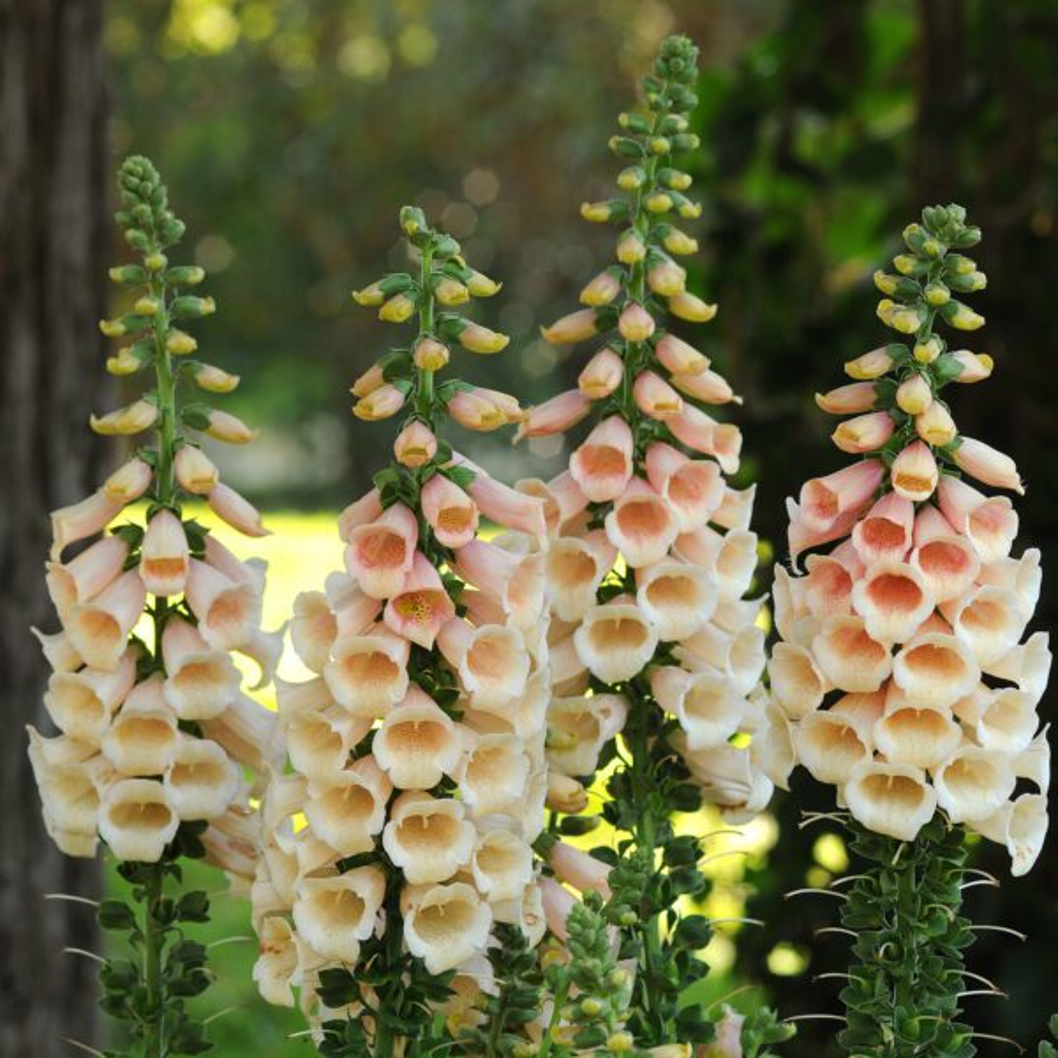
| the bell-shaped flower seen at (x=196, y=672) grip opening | 0.04 meters |
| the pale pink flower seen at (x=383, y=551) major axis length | 0.05 meters |
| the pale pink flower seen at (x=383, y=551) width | 0.03 meters |
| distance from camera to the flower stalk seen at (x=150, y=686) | 1.60 meters |
